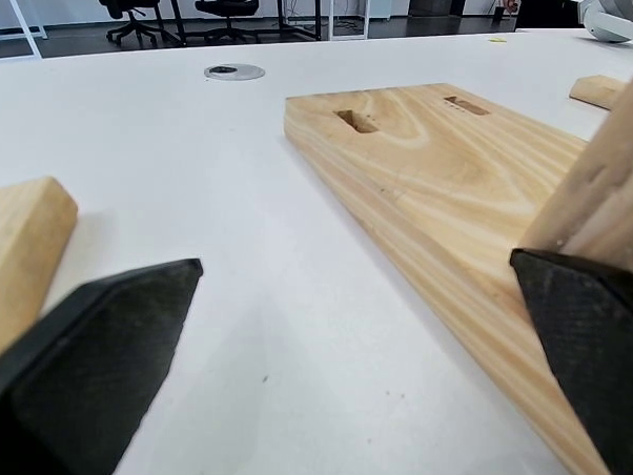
> what's the real distance the spot at pixel x=285, y=301 to the spot at pixel x=443, y=189
Reply in plain English.
My estimate is 85 mm.
> the camera and the spot at pixel x=146, y=213 less than 300 mm apart?
yes
> distance camera the spot at pixel x=285, y=301
Reply in plain English.
The camera is 126 mm from the spot at pixel x=285, y=301.
> What distance is the spot at pixel x=405, y=77 from the camera at? Reply in plain English.
Close to 358 mm.
> Looking at this photo, is the spot at pixel x=160, y=296 or the spot at pixel x=443, y=189 farther from where the picture was taken? Reply in plain English.
The spot at pixel x=443, y=189, I'd say.
> i need the depth for the spot at pixel x=157, y=270
Reply in plain English.
Roughly 77 mm.
